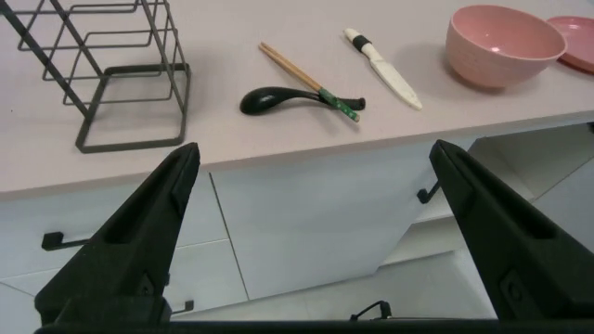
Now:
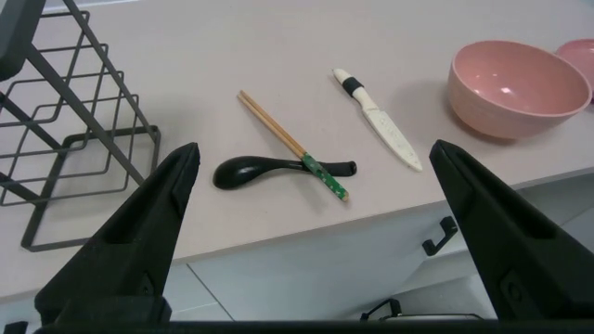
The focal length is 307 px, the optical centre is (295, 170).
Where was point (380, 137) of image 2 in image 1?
[385, 83]
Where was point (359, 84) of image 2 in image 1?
[367, 41]
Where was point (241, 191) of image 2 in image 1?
[264, 117]
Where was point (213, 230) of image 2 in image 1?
[241, 143]
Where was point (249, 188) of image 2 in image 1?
[271, 114]
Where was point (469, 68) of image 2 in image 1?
[465, 29]
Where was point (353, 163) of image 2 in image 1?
[362, 99]
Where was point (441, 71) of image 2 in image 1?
[438, 36]
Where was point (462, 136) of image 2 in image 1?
[457, 86]
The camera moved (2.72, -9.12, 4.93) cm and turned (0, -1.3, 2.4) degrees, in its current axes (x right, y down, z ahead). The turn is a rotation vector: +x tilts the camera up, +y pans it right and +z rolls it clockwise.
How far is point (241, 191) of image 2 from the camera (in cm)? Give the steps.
Same point in image 1: (264, 117)
Lens distortion: small
Corrected for the turn = (264, 117) rotated by (0, 1.3, -2.4) degrees = (269, 118)
Parallax in y = 118 - 191 = -73 px
Pixels from centre = 118 - 170 = -52 px
Depth = (focal length · move down - pixels from centre · move ahead) / parallax = (307 · (-9.12) - (-52) · 4.93) / (-73) = (-2799.84 - (-256.36)) / (-73) = -2543.48 / (-73) = 34.8 cm
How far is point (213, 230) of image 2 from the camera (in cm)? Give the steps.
Same point in image 1: (241, 143)
Lens distortion: small
Corrected for the turn = (241, 143) rotated by (0, 1.3, -2.4) degrees = (247, 145)
Parallax in y = 145 - 230 = -85 px
Pixels from centre = 145 - 170 = -25 px
Depth = (focal length · move down - pixels from centre · move ahead) / parallax = (307 · (-9.12) - (-25) · 4.93) / (-85) = (-2799.84 - (-123.25)) / (-85) = -2676.59 / (-85) = 31.5 cm
